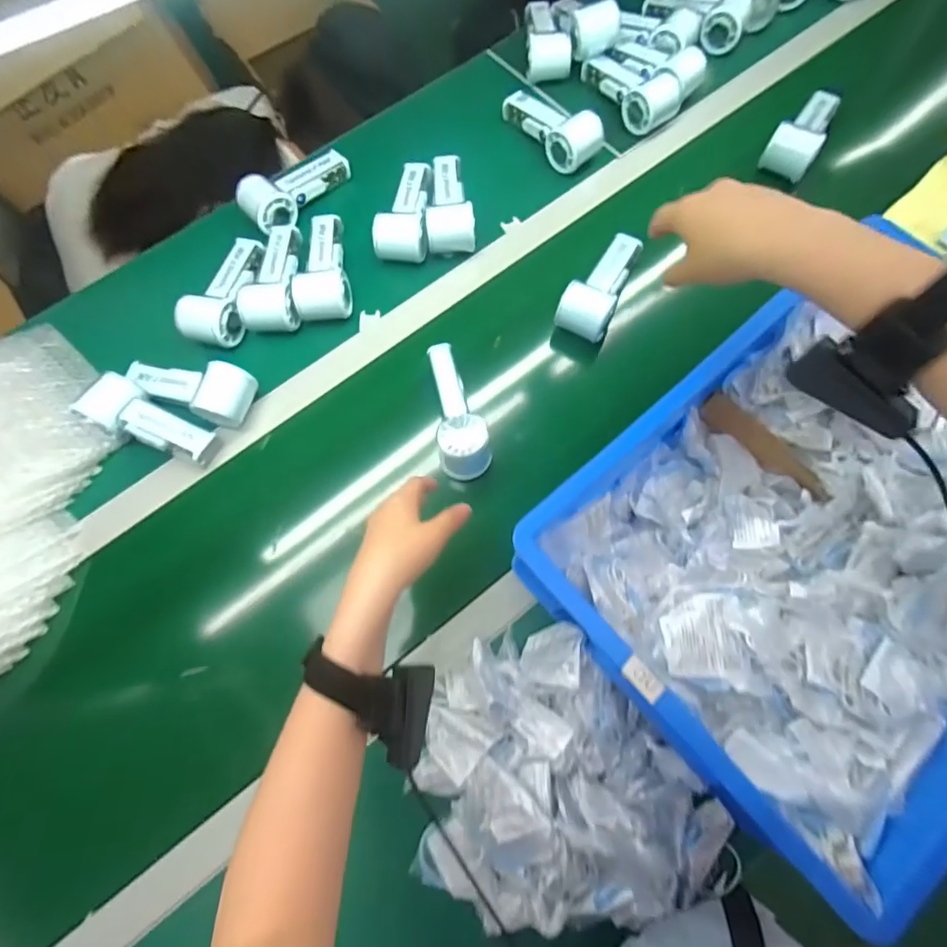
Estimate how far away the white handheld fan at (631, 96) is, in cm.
73.6
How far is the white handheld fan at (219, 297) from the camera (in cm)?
64.4
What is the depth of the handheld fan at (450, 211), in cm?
68.8
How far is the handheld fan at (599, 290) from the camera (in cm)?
62.7
